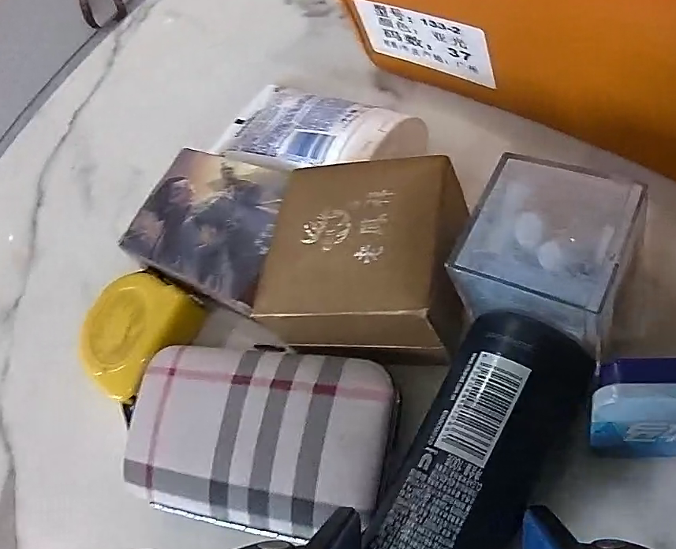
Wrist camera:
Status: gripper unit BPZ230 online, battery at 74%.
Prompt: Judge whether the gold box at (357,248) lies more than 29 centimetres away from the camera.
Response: no

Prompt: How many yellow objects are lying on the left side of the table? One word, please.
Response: One

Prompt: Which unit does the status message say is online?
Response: Gripper unit BPZ230

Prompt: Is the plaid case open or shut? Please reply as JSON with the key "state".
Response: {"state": "shut"}

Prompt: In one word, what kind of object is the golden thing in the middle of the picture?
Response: Box

